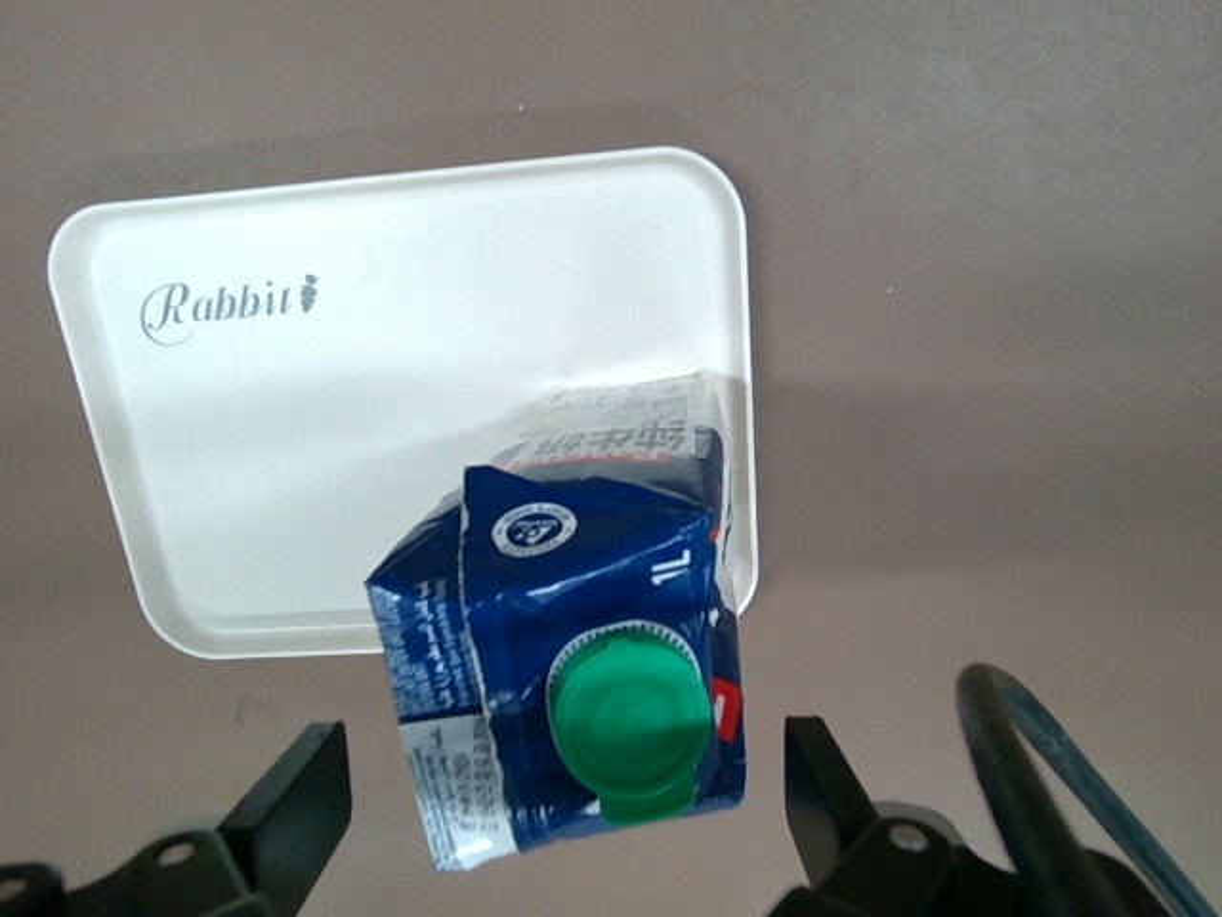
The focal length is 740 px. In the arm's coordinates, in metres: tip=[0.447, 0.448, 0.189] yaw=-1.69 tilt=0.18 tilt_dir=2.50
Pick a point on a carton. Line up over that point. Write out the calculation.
Carton: at (554, 574)
Where the gripper would land: (567, 730)
Gap right in the picture: about 0.001 m
Gap up in the picture: about 0.043 m
Picture right, in the arm's axes = (cos(yaw), sin(yaw)) = (cos(-1.69), sin(-1.69)) = (-0.119, -0.993)
Picture up, in the arm's axes = (-sin(yaw), cos(yaw)) = (0.993, -0.119)
Move = gap right * picture right + gap up * picture up = 0.001 * (-0.119, -0.993) + 0.043 * (0.993, -0.119) = (0.043, -0.006) m
Target = tip + move = (0.447, 0.448) + (0.043, -0.006) = (0.490, 0.442) m
Length of the move = sqrt(0.043^2 + (-0.006)^2) = 0.043 m
Lined up before moving (within 0.02 m)? 0.043 >= 0.02, so no
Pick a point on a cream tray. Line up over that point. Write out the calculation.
Cream tray: at (382, 381)
Where the gripper would land: (567, 730)
Gap right in the picture: about -0.109 m
Gap up in the picture: about 0.048 m
Picture right, in the arm's axes = (cos(yaw), sin(yaw)) = (cos(-1.69), sin(-1.69)) = (-0.119, -0.993)
Picture up, in the arm's axes = (-sin(yaw), cos(yaw)) = (0.993, -0.119)
Move = gap right * picture right + gap up * picture up = -0.109 * (-0.119, -0.993) + 0.048 * (0.993, -0.119) = (0.061, 0.103) m
Target = tip + move = (0.447, 0.448) + (0.061, 0.103) = (0.508, 0.551) m
Length of the move = sqrt(0.061^2 + 0.103^2) = 0.120 m
Lined up before moving (within 0.02 m)? 0.120 >= 0.02, so no
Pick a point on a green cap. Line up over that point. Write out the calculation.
Green cap: at (629, 723)
Where the gripper would land: (567, 730)
Gap right in the picture: about 0.015 m
Gap up in the picture: about 0.018 m
Picture right, in the arm's axes = (cos(yaw), sin(yaw)) = (cos(-1.69), sin(-1.69)) = (-0.119, -0.993)
Picture up, in the arm's axes = (-sin(yaw), cos(yaw)) = (0.993, -0.119)
Move = gap right * picture right + gap up * picture up = 0.015 * (-0.119, -0.993) + 0.018 * (0.993, -0.119) = (0.016, -0.017) m
Target = tip + move = (0.447, 0.448) + (0.016, -0.017) = (0.463, 0.431) m
Length of the move = sqrt(0.016^2 + (-0.017)^2) = 0.023 m
Lined up before moving (within 0.02 m)? 0.023 >= 0.02, so no
